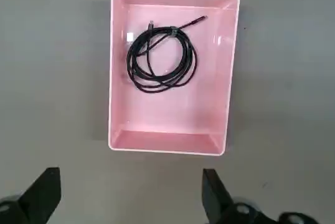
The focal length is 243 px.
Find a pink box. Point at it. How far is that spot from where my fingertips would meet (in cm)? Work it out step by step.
Where the fingertips would meet: pixel (132, 172), depth ~ 15.6 cm
Pink box: pixel (166, 142), depth ~ 54.7 cm
Ahead = object depth - fingertip depth = 54.7 - 15.6 = 39.1 cm
Right of the fingertips ~ 5.6 cm
Down from the fingertips ~ 5.9 cm
Straight-line distance = sqrt(ahead**2 + right**2 + down**2) = sqrt(39.1**2 + 5.6**2 + 5.9**2) = 39.9 cm
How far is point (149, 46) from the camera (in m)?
0.56
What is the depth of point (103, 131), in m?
0.60
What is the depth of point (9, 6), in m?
0.56
